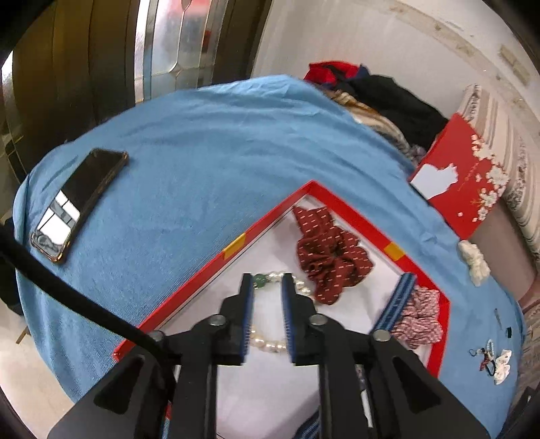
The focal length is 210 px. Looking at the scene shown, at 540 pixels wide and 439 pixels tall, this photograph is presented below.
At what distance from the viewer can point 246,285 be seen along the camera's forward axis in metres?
0.102

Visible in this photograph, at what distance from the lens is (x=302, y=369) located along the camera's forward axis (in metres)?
0.138

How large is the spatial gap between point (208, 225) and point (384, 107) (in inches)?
24.82

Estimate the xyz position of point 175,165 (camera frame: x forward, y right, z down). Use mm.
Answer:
(230, -115, -74)

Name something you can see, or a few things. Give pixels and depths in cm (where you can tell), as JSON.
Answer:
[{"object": "phone", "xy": [79, 203]}, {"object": "pearl bracelet", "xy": [270, 339]}, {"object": "red-rimmed tray", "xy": [352, 213], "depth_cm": 23.6}, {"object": "dark red scrunchie", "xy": [329, 257], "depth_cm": 17.7}, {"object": "blue cloth", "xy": [203, 152], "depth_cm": 25.7}, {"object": "red card box", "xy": [462, 189]}]

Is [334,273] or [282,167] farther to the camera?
[282,167]

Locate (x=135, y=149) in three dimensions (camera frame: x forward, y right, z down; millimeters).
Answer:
(230, -184, -107)

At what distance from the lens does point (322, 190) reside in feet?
0.802

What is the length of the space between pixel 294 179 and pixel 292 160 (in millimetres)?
43

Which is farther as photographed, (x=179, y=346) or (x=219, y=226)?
(x=219, y=226)

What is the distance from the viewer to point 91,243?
5.81 inches

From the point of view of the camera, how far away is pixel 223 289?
0.537 feet

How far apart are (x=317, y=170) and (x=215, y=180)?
0.157 m

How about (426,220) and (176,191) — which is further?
(426,220)

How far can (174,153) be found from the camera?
242 millimetres

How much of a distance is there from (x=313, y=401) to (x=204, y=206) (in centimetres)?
21.1

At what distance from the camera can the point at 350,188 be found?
30.2 cm

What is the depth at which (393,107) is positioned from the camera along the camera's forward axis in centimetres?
48.8
